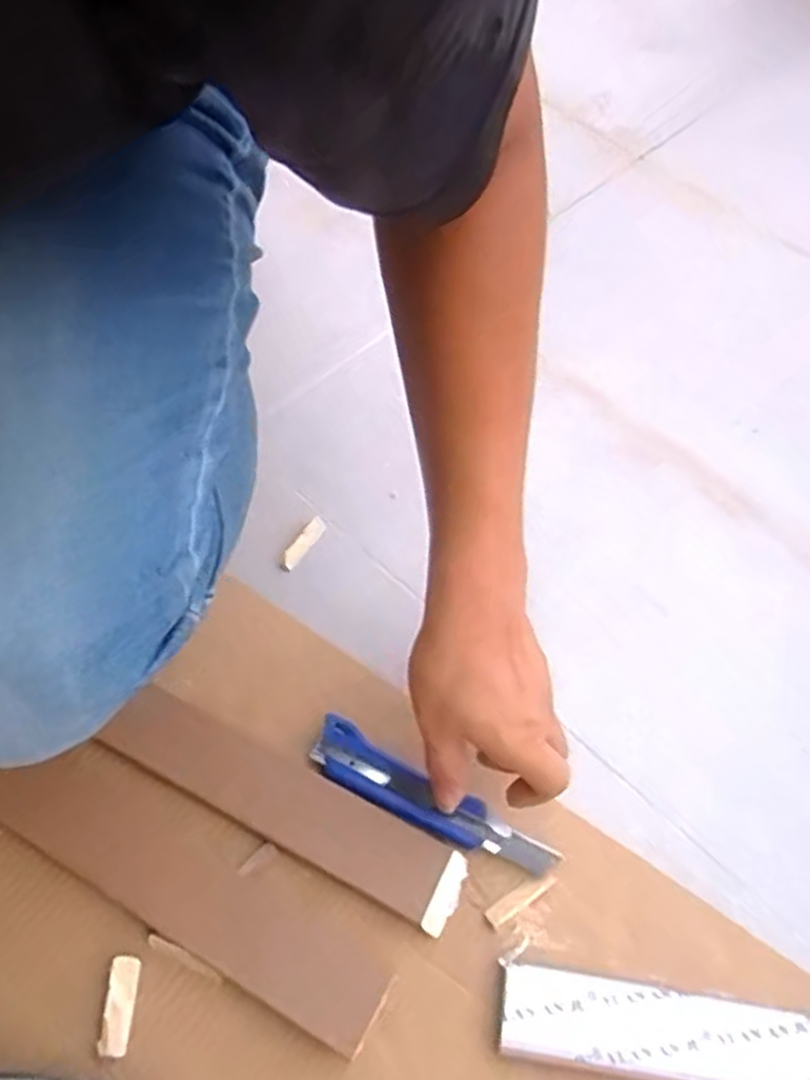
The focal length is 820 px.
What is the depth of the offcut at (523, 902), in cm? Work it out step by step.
Edges: (487, 923), (552, 875)
Real size ≈ 5.2 cm
Size in pixels = √((552 − 487)² + (923 − 875)²) = 81 px
Depth = focal length × real size ÷ size in pixels = 820 × 5.2 ÷ 81 = 52.6 cm
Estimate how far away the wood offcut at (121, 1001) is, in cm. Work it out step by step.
Edges: (128, 955), (110, 1060)
Real size ≈ 6.2 cm
Size in pixels = √((128 − 110)² + (1060 − 955)²) = 107 px
Depth = focal length × real size ÷ size in pixels = 820 × 6.2 ÷ 107 = 47.5 cm
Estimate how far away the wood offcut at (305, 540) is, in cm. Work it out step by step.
Edges: (322, 520), (281, 569)
Real size ≈ 5.2 cm
Size in pixels = √((322 − 281)² + (569 − 520)²) = 64 px
Depth = focal length × real size ÷ size in pixels = 820 × 5.2 ÷ 64 = 66.6 cm
